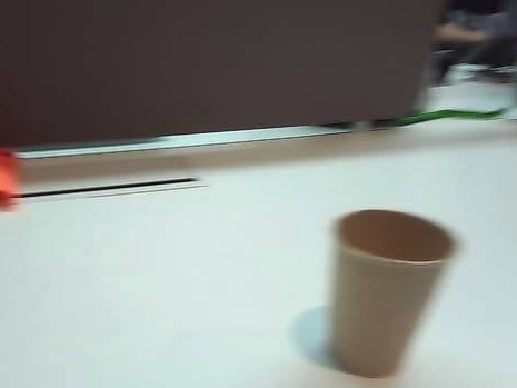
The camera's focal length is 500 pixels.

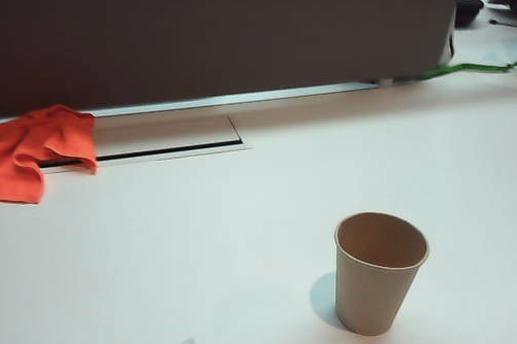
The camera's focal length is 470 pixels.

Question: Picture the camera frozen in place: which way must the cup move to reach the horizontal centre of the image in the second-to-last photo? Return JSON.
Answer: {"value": "left"}

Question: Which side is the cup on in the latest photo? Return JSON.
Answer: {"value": "right"}

